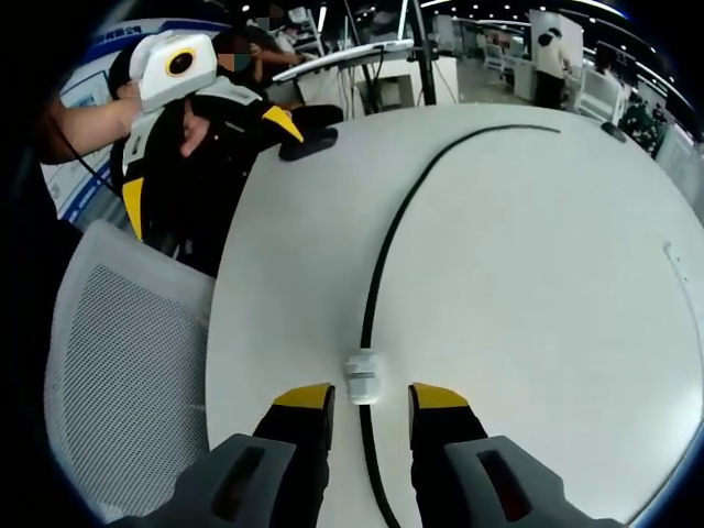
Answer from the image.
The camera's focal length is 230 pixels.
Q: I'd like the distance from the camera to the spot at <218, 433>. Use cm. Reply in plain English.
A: Relative to the camera, the spot at <218, 433> sits at a depth of 12.3 centimetres.
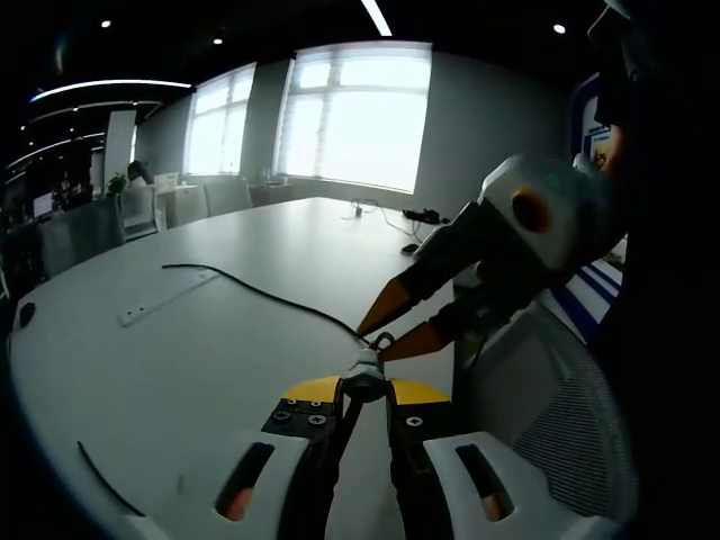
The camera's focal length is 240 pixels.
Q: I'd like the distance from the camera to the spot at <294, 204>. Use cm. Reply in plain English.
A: Relative to the camera, the spot at <294, 204> sits at a depth of 162.9 centimetres.
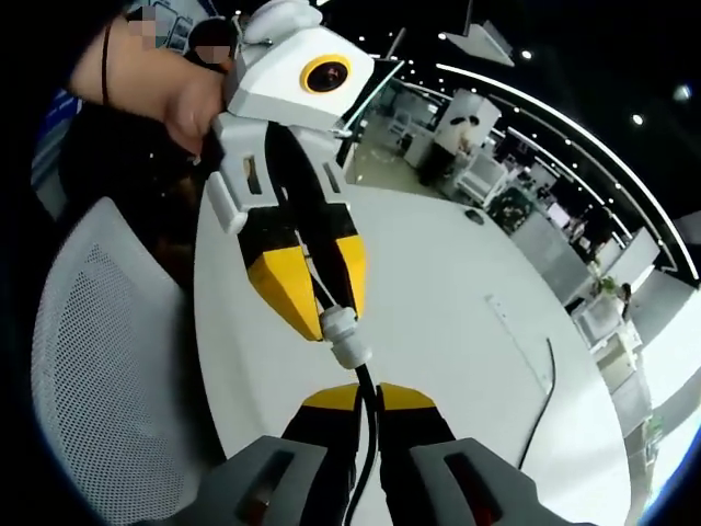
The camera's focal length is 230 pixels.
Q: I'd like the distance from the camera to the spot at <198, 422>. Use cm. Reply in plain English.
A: Relative to the camera, the spot at <198, 422> sits at a depth of 17.2 centimetres.
